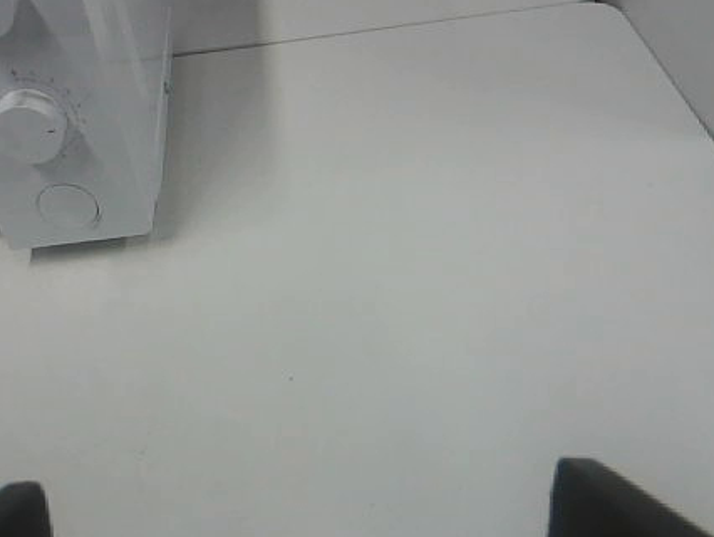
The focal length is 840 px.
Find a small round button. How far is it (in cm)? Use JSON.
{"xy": [31, 125], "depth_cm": 43.3}
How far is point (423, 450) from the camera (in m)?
0.403
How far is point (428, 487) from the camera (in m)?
0.390
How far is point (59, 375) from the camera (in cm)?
45.5
